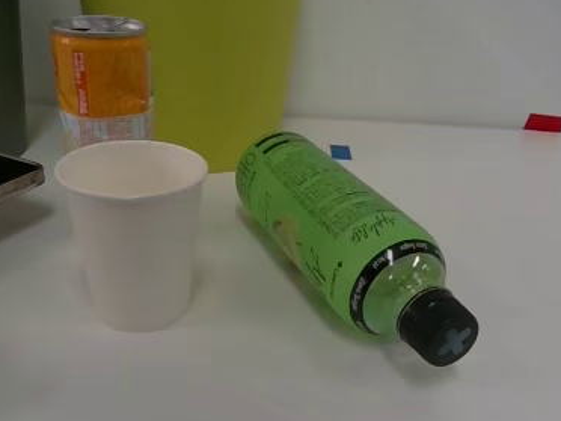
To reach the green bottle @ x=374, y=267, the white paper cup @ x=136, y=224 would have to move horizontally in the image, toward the right.
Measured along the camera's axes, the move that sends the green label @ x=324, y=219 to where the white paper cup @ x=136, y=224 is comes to 9 centimetres to the left, 1 centimetre down and 5 centimetres back.
